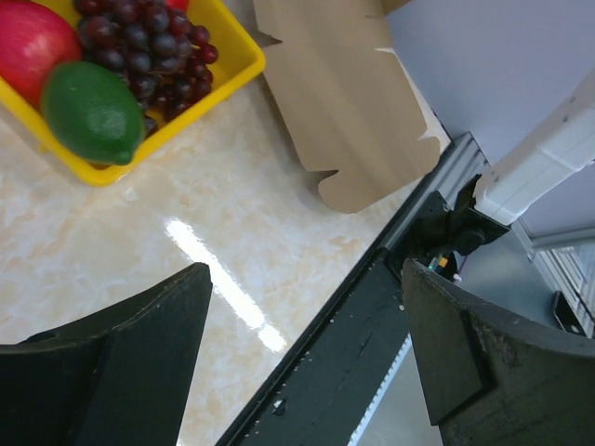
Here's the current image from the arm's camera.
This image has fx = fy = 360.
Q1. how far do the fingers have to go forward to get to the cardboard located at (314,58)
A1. About 400mm along the axis.

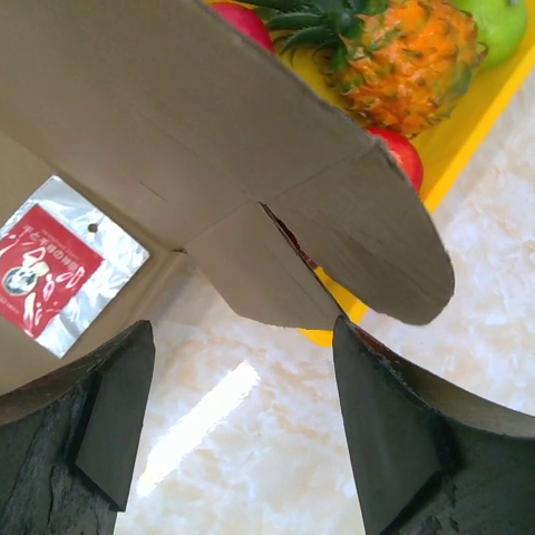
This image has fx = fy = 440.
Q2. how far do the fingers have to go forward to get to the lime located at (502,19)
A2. About 292mm along the axis.

